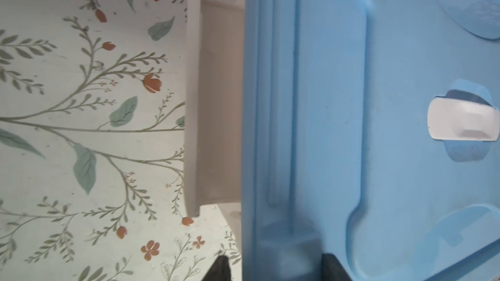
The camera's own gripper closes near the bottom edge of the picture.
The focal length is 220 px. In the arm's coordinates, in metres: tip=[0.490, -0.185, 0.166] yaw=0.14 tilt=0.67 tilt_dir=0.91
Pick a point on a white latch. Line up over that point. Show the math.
White latch: pixel (460, 119)
Where the gripper would land: (275, 269)
Error right in the picture ≈ 0.143 m
Error up in the picture ≈ 0.063 m
Picture right, in the arm's axes = (cos(yaw), sin(yaw)) = (cos(0.14), sin(0.14)) = (0.990, 0.140)
Picture up, in the arm's axes = (-sin(yaw), cos(yaw)) = (-0.140, 0.990)
Move = error right · picture right + error up · picture up = 0.143 · (0.990, 0.140) + 0.063 · (-0.140, 0.990) = (0.133, 0.082) m
Target = tip + move = (0.490, -0.185) + (0.133, 0.082) = (0.623, -0.103) m
Distance to move = √(0.133² + 0.082²) = 0.156 m
Lined up already (within 0.02 m)? 0.156 ≥ 0.02, so no
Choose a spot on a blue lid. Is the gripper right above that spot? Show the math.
Blue lid: pixel (382, 26)
Where the gripper would land: (275, 269)
Error right in the picture ≈ 0.058 m
Error up in the picture ≈ 0.105 m
Picture right, in the arm's axes = (cos(yaw), sin(yaw)) = (cos(0.14), sin(0.14)) = (0.990, 0.140)
Picture up, in the arm's axes = (-sin(yaw), cos(yaw)) = (-0.140, 0.990)
Move = error right · picture right + error up · picture up = 0.058 · (0.990, 0.140) + 0.105 · (-0.140, 0.990) = (0.043, 0.112) m
Target = tip + move = (0.490, -0.185) + (0.043, 0.112) = (0.533, -0.073) m
Distance to move = √(0.043² + 0.112²) = 0.120 m
Lined up (within 0.02 m)? 0.120 ≥ 0.02, so no
